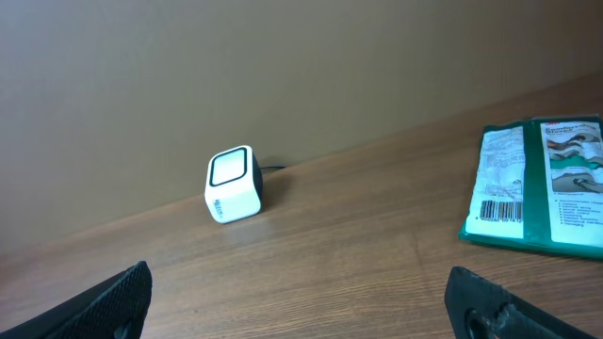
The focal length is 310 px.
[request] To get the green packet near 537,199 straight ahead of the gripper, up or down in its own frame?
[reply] Move the gripper down.
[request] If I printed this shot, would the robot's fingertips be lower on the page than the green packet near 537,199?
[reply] Yes.
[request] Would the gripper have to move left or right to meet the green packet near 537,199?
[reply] Pretty sure it's right.
